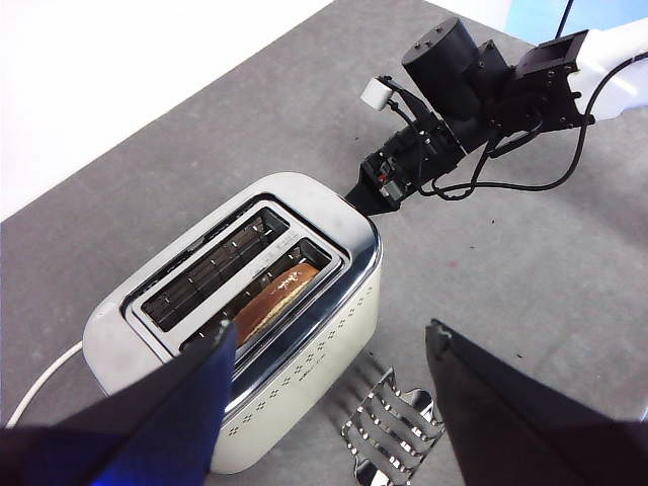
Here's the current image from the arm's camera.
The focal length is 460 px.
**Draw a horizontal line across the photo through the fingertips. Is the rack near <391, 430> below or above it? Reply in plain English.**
In the photo, the rack near <391, 430> is below the fingertips.

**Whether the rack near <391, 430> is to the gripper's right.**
Yes

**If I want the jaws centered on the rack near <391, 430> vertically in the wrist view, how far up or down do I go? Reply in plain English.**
Nudge it 28.4 centimetres down.

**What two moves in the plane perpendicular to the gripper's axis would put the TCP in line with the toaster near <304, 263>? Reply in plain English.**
Move the gripper 2.4 centimetres left and 8.7 centimetres down.

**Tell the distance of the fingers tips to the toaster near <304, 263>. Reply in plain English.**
27.3 centimetres, roughly.

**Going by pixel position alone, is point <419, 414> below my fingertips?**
Yes.

